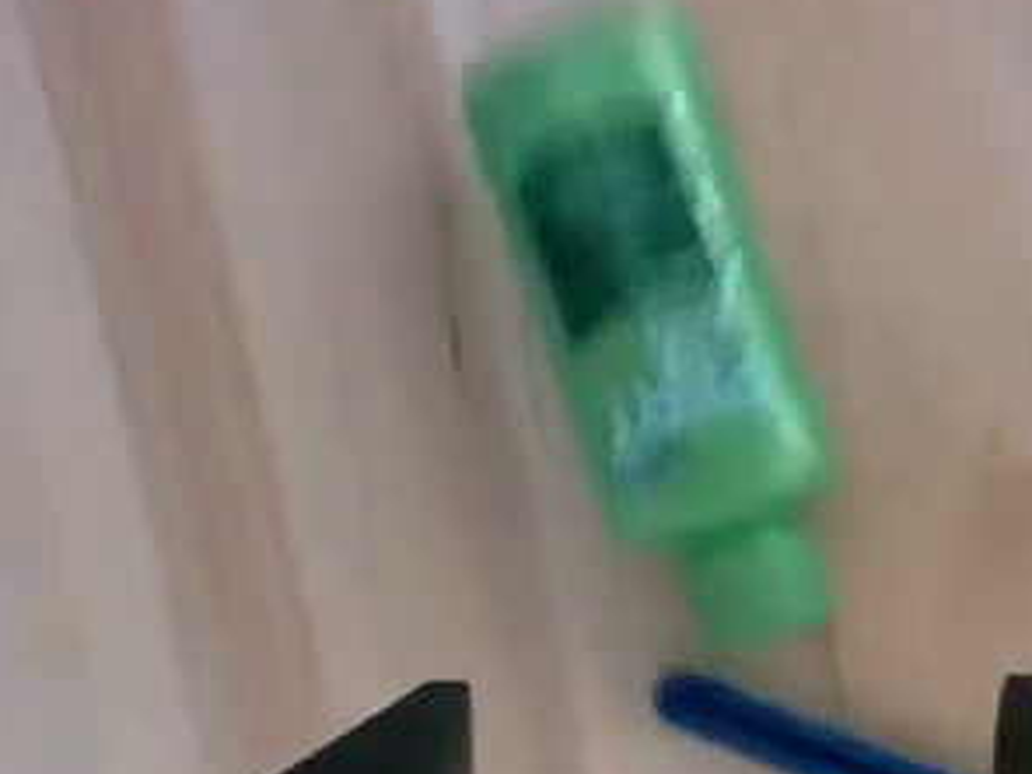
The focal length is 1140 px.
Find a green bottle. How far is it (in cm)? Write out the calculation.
Position in the image: (613, 183)
Edge pixels: (563, 26), (772, 639)
Size in pixels = sqrt((772 - 563)**2 + (639 - 26)**2) = 648 px
Physical size ~ 9.8 cm
Distance from the camera = focal length * physical size / size in pixels = 1140 * 9.8 / 648 = 17.2 cm
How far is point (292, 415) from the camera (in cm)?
20.5
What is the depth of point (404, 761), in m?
0.085
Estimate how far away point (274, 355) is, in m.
0.205
